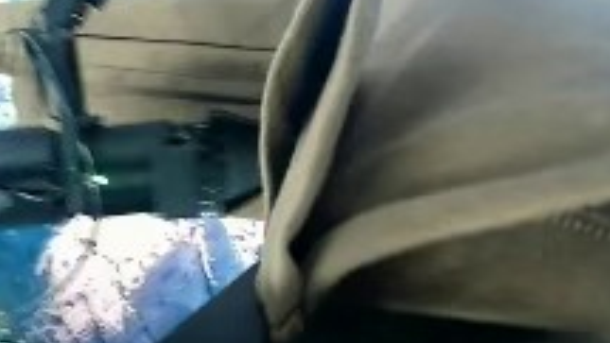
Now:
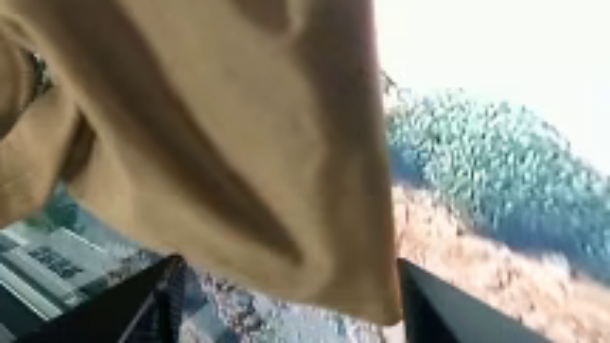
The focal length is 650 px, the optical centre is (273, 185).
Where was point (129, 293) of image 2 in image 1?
on the gripper
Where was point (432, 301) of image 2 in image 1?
on the gripper
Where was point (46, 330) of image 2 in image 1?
on the gripper
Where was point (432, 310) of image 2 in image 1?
on the gripper
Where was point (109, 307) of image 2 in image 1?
on the gripper
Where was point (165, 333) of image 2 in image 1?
on the gripper
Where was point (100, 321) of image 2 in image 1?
on the gripper
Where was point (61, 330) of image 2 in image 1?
on the gripper
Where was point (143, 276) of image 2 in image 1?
on the gripper
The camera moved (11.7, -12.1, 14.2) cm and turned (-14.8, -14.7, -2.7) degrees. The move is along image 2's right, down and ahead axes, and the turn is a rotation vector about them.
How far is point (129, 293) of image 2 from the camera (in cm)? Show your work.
Same point in image 1: it moves with the camera, so can't triangulate
Depth ≈ 13.8 cm
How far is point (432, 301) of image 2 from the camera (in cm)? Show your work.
Same point in image 1: it moves with the camera, so can't triangulate
Depth ≈ 13.7 cm
